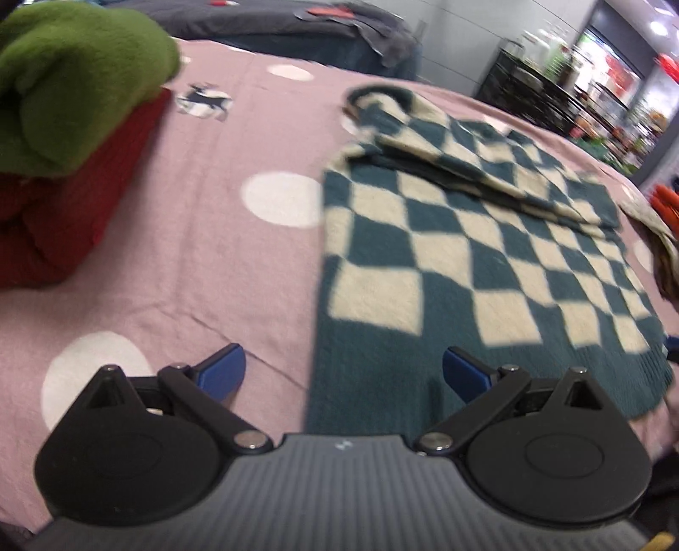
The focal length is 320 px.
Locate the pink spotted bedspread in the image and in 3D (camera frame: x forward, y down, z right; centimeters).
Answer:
(204, 237), at (18.3, -2.3, -8.5)

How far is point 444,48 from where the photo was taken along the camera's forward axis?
1.144 meters

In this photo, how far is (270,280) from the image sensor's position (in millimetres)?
179

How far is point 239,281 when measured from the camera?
0.172 m

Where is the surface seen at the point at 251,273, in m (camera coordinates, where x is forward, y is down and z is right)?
(0.178, -0.001, -0.051)

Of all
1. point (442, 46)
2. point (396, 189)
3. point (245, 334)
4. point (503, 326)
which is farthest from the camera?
point (442, 46)

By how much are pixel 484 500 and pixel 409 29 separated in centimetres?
116.2

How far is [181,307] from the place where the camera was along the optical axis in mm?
152

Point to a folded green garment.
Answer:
[81,81]

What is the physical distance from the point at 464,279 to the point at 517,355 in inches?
2.57

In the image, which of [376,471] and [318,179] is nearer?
[376,471]

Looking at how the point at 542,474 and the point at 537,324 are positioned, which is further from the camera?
the point at 537,324

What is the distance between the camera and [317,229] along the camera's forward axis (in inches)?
8.41

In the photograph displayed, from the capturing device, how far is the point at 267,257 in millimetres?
187

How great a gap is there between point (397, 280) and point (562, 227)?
0.277m

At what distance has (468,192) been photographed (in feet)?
0.971

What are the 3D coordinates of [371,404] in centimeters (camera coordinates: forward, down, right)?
(14.3, 6.3, 1.5)

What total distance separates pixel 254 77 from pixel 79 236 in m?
0.345

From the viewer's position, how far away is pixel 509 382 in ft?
0.266
